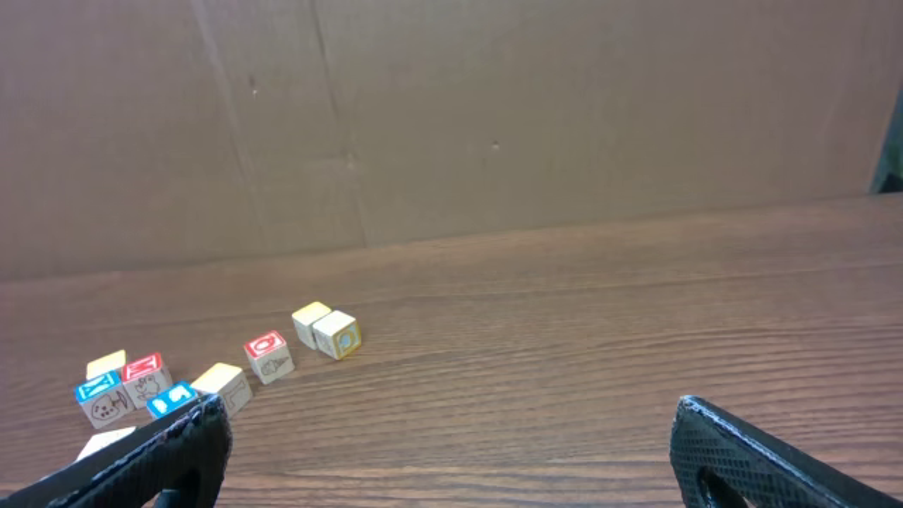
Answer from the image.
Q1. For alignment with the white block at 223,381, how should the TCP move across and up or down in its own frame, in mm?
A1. left: 182 mm, down: 176 mm

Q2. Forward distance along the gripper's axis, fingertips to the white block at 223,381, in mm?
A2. ~218 mm

